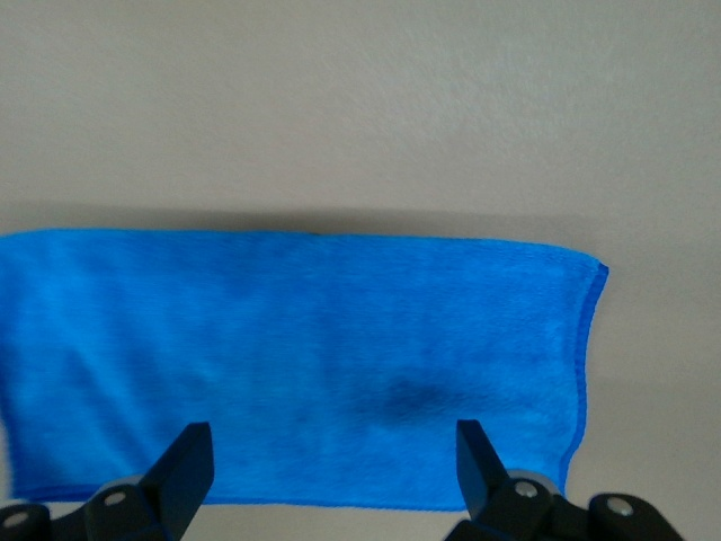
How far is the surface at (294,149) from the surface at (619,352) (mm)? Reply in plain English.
My estimate is 177 mm.

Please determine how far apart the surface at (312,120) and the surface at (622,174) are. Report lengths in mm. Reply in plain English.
Just about 135 mm.

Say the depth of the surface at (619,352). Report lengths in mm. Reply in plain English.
Around 205 mm.

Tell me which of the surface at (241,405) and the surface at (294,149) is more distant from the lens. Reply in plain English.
The surface at (241,405) sits farther back.

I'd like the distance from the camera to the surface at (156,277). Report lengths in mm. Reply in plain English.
Its depth is about 207 mm.

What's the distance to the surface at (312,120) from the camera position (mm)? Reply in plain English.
Maybe 187 mm.

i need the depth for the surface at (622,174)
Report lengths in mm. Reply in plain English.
Roughly 185 mm.

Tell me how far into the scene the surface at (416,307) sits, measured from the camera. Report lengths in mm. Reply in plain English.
The depth is 203 mm.

